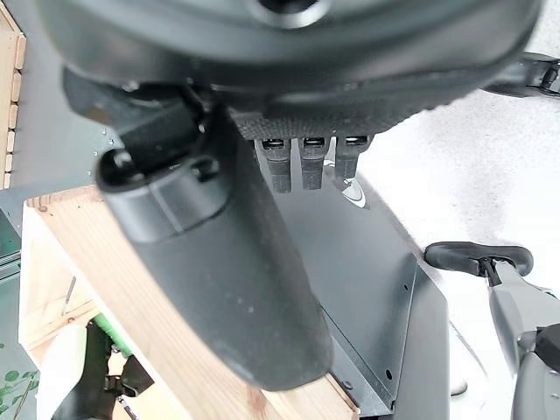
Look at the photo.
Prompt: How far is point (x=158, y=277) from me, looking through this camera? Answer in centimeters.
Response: I'd say 6.7 cm.

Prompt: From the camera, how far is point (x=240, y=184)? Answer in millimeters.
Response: Looks like 63 mm.

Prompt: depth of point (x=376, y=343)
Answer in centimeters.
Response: Looks like 33.4 cm.

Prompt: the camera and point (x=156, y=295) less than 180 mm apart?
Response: No.

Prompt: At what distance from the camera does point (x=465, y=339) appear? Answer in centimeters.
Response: It's roughly 65.0 cm from the lens.

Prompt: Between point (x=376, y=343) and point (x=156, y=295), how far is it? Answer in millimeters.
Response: Straight line: 267 mm.

